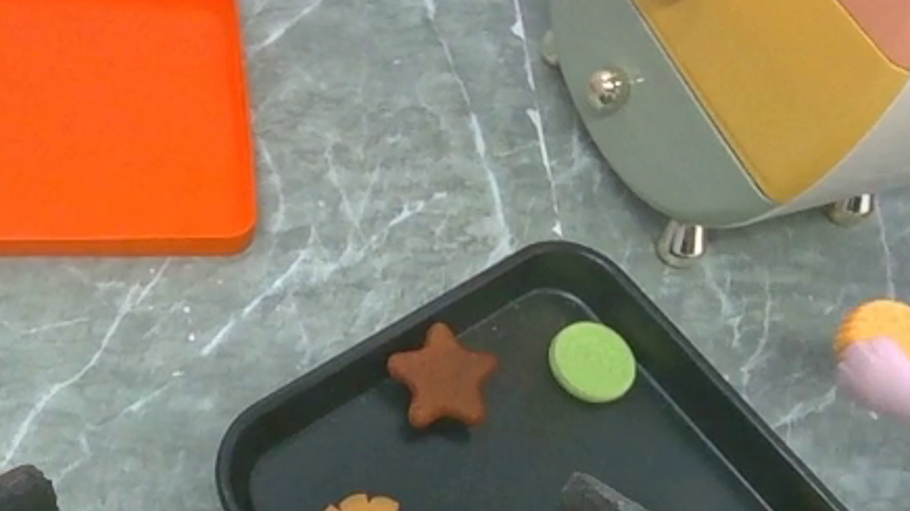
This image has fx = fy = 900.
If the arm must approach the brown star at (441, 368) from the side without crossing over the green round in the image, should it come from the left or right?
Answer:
left
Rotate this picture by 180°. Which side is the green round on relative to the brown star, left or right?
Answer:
left
